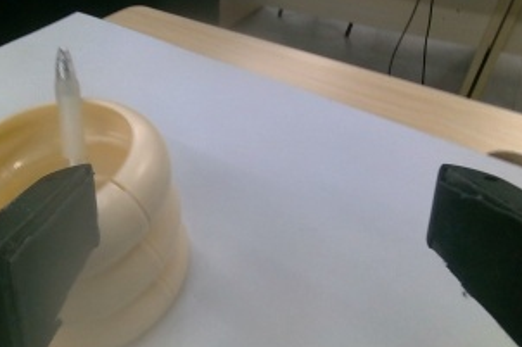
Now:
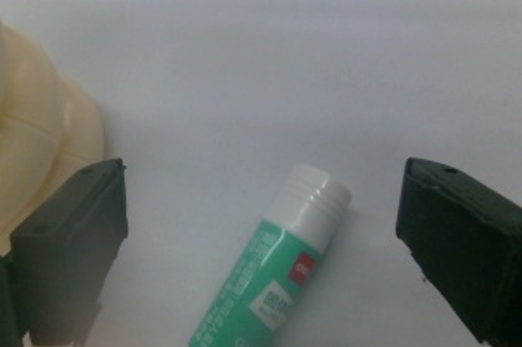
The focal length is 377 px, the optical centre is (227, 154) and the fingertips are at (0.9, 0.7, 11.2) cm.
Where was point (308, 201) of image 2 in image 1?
out of view
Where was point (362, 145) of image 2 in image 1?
out of view
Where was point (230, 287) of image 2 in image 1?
out of view
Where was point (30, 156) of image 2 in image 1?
[142, 273]
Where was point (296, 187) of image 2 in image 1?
out of view
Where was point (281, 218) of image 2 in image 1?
out of view
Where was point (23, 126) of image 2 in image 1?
[150, 250]
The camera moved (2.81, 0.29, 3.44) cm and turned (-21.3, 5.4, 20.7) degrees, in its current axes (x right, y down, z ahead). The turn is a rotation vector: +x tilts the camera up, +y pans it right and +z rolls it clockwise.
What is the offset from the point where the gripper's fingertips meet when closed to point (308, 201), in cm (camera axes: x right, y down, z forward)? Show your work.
In image 1: out of view, so can't triangulate
Depth ≈ 13.3 cm
Right of the camera = (x − centre x) × depth ÷ focal length = (308 − 227) × 13.3 ÷ 377 = 2.9 cm
Down from the camera = (y − centre y) × depth ÷ focal length = (201 − 154) × 13.3 ÷ 377 = 1.7 cm
From the fingertips = (right, down, depth) − fingertips = (2.9, 1.7, 13.3) − (0.9, 0.7, 11.2) = (2.0, 1.0, 2.1) cm
Is that point where the fingertips would close? no
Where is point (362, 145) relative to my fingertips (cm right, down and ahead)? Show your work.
In image 1: out of view, so can't triangulate
Depth ≈ 16.2 cm
Right of the camera = (x − centre x) × depth ÷ focal length = (362 − 227) × 16.2 ÷ 377 = 5.8 cm
Down from the camera = (y − centre y) × depth ÷ focal length = (145 − 154) × 16.2 ÷ 377 = -0.4 cm
From the fingertips = (right, down, depth) − fingertips = (5.8, -0.4, 16.2) − (0.9, 0.7, 11.2) = (4.9, -1.1, 5.0) cm
Is that point where the fingertips would close? no
